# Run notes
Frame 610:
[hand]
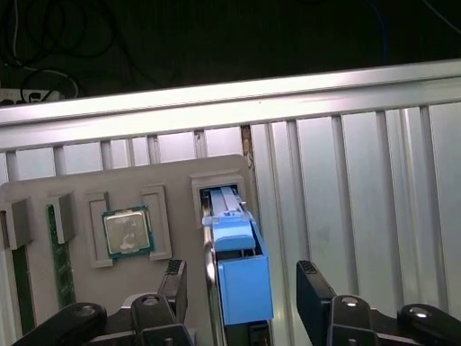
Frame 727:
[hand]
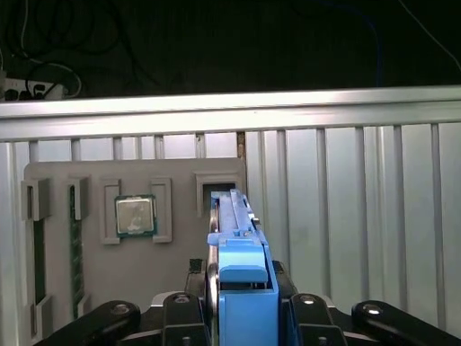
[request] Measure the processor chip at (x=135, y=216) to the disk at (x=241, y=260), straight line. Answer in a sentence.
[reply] They're about 21 cm apart.
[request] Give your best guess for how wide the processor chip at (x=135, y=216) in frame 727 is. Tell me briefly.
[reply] Maybe 4 cm.
